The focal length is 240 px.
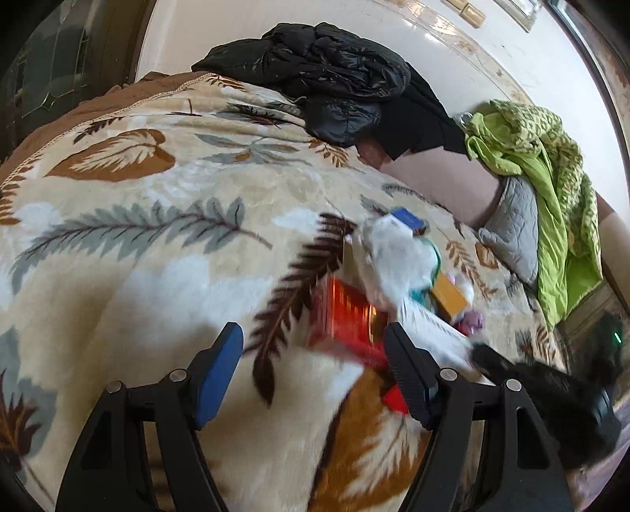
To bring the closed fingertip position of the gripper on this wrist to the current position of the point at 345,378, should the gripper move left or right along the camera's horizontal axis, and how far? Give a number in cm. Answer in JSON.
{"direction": "right", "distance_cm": 2.3}

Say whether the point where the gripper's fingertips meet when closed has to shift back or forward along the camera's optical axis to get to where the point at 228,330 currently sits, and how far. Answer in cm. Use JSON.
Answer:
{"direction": "back", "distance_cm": 2.1}

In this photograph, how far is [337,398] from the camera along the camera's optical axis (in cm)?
14.6

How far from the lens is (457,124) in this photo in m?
0.57

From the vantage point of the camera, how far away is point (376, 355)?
0.17 meters

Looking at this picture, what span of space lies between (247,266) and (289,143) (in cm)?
28.3

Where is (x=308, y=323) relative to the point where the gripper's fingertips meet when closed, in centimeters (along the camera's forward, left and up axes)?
(5.0, 0.4, -1.1)

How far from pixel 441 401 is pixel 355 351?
0.10 meters

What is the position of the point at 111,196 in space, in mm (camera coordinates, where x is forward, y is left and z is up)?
(160, 188, 61)

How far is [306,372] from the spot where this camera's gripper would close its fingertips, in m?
0.04

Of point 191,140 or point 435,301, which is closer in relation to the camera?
point 435,301

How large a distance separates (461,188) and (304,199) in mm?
556

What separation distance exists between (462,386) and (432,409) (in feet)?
0.04

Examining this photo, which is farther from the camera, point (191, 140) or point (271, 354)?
point (191, 140)

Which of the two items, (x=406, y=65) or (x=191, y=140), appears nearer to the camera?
(x=191, y=140)

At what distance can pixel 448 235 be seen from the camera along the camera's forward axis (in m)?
0.46

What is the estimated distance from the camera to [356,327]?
0.536 feet

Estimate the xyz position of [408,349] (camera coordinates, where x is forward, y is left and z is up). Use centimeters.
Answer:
(8.8, -3.8, -3.5)

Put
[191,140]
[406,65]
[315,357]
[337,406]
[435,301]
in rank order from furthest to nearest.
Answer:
[406,65]
[191,140]
[435,301]
[315,357]
[337,406]

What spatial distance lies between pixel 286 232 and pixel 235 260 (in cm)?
6.5

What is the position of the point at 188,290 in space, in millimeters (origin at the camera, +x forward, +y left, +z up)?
(148, 85, -19)

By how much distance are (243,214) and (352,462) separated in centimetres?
21.1

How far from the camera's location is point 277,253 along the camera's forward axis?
0.683 ft

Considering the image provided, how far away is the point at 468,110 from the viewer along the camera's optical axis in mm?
645

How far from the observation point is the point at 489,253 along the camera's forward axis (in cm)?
53.7

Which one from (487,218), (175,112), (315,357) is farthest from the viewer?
(487,218)

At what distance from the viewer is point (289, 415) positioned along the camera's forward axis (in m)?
0.13
